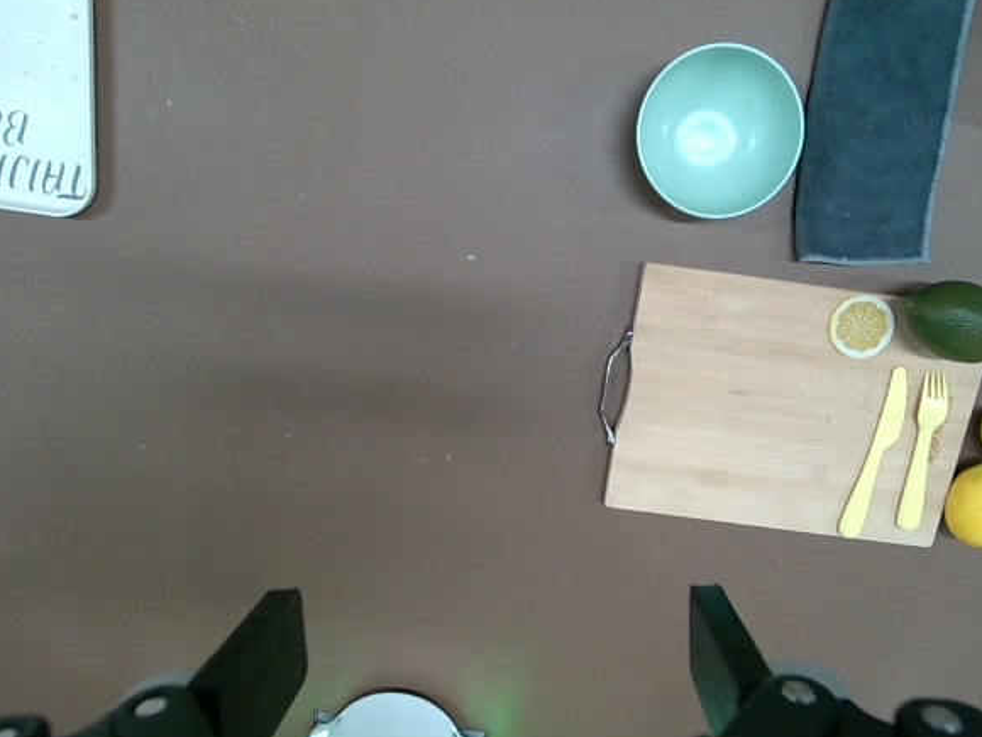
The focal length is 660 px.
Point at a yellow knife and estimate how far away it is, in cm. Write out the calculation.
Location: (889, 424)
Endpoints: (848, 536), (905, 376)
Size in pixels = √((905 − 848)² + (536 − 376)²) = 170 px
Actual size ≈ 16.4 cm
Distance from the camera = focal length × actual size ÷ size in pixels = 660 × 16.4 ÷ 170 = 63.7 cm
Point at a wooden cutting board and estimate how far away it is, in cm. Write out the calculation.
Location: (747, 422)
Endpoints: (630, 385), (965, 429)
Size in pixels = √((965 − 630)² + (429 − 385)²) = 338 px
Actual size ≈ 32.2 cm
Distance from the camera = focal length × actual size ÷ size in pixels = 660 × 32.2 ÷ 338 = 62.9 cm
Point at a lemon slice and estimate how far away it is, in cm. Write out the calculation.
Location: (864, 322)
Endpoints: (830, 326), (894, 326)
Size in pixels = 894 − 830 = 64 px
Actual size ≈ 5.8 cm
Distance from the camera = focal length × actual size ÷ size in pixels = 660 × 5.8 ÷ 64 = 59.8 cm
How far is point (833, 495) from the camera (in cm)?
62.9
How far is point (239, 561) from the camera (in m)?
0.661
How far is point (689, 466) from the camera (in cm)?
62.5
